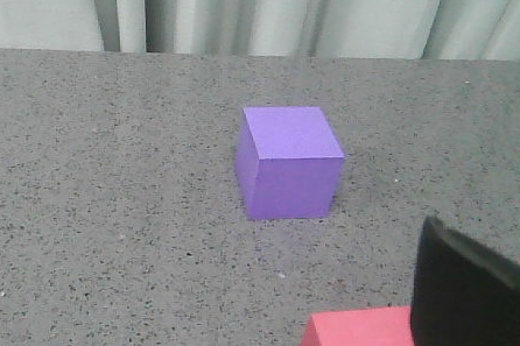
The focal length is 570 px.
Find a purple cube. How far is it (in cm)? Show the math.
Location: (290, 156)
Edge pixels: (290, 107), (290, 217)
Size in pixels = 217 - 107 = 110 px
Actual size ≈ 8.2 cm
Depth = focal length * actual size / size in pixels = 570 * 8.2 / 110 = 42.5 cm
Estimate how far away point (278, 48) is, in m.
0.62
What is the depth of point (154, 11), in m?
0.61
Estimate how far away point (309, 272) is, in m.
0.39
